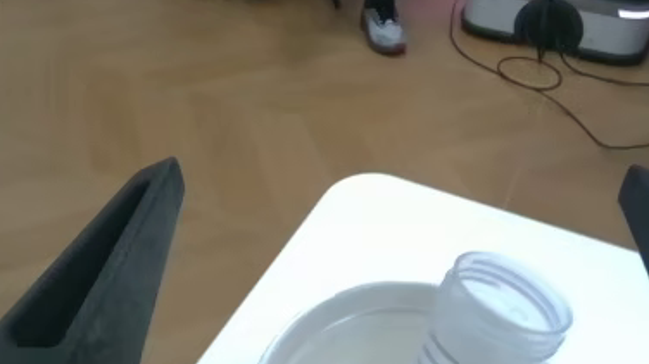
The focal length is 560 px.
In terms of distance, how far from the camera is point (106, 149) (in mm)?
1499

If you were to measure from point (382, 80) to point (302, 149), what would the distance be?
1.224ft

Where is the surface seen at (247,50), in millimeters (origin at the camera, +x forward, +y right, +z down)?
(1819, -243, -419)

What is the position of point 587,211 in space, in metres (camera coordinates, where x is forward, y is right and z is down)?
(1.243, 0.604, 0.067)

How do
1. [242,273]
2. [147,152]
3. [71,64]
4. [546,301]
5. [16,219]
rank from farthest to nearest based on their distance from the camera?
[71,64] → [147,152] → [16,219] → [242,273] → [546,301]

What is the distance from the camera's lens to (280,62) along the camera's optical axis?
1.756 m

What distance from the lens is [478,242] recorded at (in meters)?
0.277

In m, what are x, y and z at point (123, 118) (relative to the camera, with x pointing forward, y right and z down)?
(1.599, -0.562, -0.178)

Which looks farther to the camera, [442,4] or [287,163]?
[442,4]

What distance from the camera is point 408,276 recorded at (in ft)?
0.870

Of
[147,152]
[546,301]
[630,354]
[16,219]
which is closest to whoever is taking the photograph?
[546,301]

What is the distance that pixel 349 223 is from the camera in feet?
0.957

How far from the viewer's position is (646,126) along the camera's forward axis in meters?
1.446

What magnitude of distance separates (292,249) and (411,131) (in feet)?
4.049

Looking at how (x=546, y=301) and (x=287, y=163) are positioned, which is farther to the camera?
(x=287, y=163)

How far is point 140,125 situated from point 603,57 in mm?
1366

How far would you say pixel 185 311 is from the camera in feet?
3.652

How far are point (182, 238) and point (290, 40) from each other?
863 millimetres

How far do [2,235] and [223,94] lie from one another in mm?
682

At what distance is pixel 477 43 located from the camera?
1.770m

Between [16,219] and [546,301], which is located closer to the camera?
[546,301]

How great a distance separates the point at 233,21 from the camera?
1.957 metres

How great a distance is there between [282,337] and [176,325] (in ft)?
3.330
